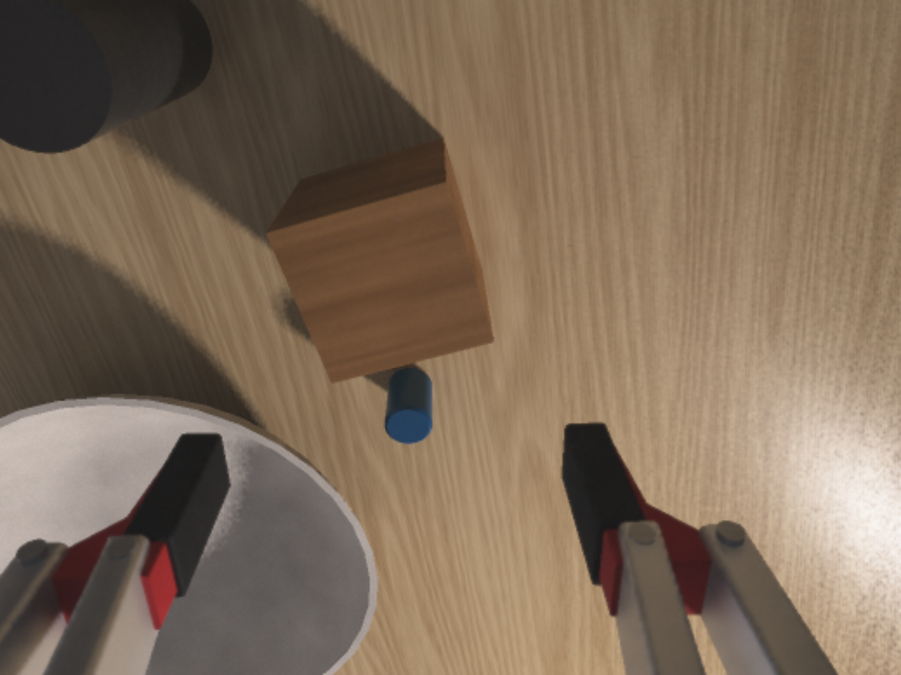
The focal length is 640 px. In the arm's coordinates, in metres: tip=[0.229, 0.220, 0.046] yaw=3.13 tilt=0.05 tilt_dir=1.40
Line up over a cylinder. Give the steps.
Cylinder: at (408, 406)
Spot straight below the gripper: (403, 343)
Error right in the picture ≈ -0.001 m
Error up in the picture ≈ -0.041 m
Picture right, in the arm's axes = (cos(yaw), sin(yaw)) = (cos(3.13), sin(3.13)) = (-1.000, 0.012)
Picture up, in the arm's axes = (-sin(yaw), cos(yaw)) = (-0.012, -1.000)
Move = error right · picture right + error up · picture up = -0.001 · (-1.000, 0.012) + (-0.041) · (-0.012, -1.000) = (0.001, 0.041) m
Target = tip + move = (0.229, 0.220) + (0.001, 0.041) = (0.230, 0.261) m
Distance to move = √(0.001² + 0.041²) = 0.041 m
Lined up before moving (within 0.02 m)? 0.041 ≥ 0.02, so no
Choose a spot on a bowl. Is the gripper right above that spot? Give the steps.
Bowl: at (254, 570)
Spot straight below the gripper: (403, 343)
Error right in the picture ≈ -0.075 m
Error up in the picture ≈ -0.145 m
Picture right, in the arm's axes = (cos(yaw), sin(yaw)) = (cos(3.13), sin(3.13)) = (-1.000, 0.012)
Picture up, in the arm's axes = (-sin(yaw), cos(yaw)) = (-0.012, -1.000)
Move = error right · picture right + error up · picture up = -0.075 · (-1.000, 0.012) + (-0.145) · (-0.012, -1.000) = (0.077, 0.144) m
Target = tip + move = (0.229, 0.220) + (0.077, 0.144) = (0.306, 0.364) m
Distance to move = √(0.077² + 0.144²) = 0.163 m
Lined up (within 0.02 m)? 0.163 ≥ 0.02, so no
